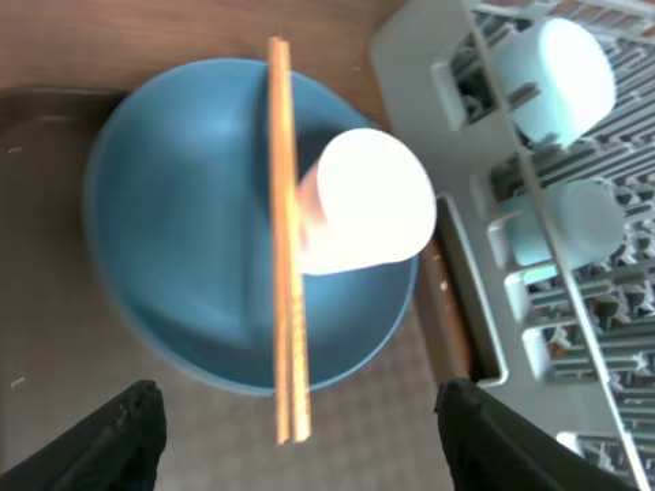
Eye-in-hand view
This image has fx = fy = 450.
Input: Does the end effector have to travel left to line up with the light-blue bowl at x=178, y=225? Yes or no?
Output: Yes.
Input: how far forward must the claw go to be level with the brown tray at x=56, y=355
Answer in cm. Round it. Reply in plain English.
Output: The approach-axis offset between the TCP and the brown tray at x=56, y=355 is 11 centimeters.
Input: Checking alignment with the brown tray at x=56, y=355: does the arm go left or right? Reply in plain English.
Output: The brown tray at x=56, y=355 lies to the gripper's left.
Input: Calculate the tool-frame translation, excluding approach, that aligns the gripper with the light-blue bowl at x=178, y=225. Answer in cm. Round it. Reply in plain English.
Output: The sideways and vertical offset from the gripper's axis to the light-blue bowl at x=178, y=225 is 7 centimeters left and 4 centimeters down.
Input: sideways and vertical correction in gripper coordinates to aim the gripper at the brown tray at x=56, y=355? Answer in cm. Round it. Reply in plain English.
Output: The in-plane displacement from the gripper axis to the brown tray at x=56, y=355 amounts to 12 centimeters left and 8 centimeters down.
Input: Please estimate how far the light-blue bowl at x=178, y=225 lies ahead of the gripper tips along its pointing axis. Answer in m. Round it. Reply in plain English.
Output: Moving straight along its axis, the tool tip reaches the level of the light-blue bowl at x=178, y=225 after 0.18 meters.
